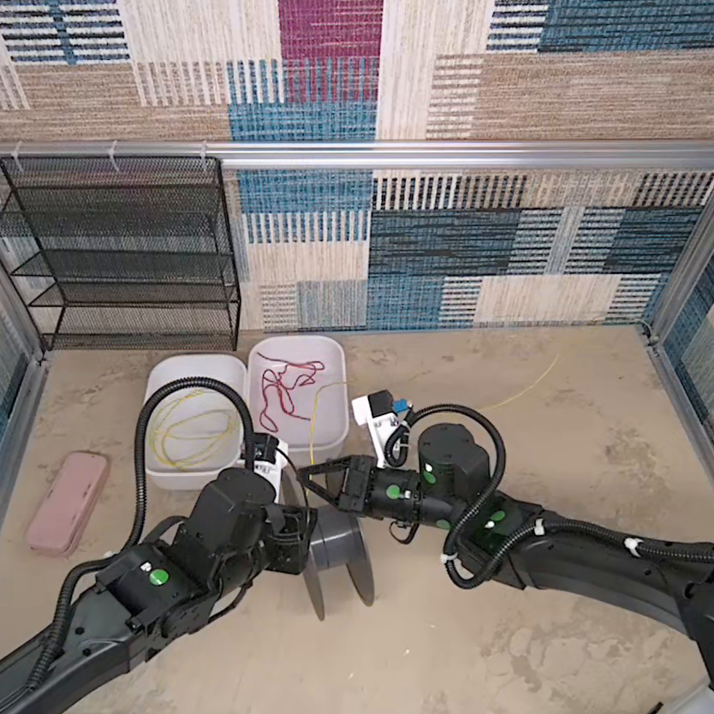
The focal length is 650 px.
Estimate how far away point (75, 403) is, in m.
1.14
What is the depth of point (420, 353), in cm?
122.1
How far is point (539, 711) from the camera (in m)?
0.81
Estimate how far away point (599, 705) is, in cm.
81.5
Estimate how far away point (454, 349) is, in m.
1.22
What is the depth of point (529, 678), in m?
0.84
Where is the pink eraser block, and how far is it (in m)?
(60, 520), 0.955 m
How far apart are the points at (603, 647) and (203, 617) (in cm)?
58.1
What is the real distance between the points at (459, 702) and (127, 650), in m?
0.49
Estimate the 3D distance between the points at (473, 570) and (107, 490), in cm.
61.0
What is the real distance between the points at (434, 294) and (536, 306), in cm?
20.3
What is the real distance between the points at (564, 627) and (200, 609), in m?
0.56
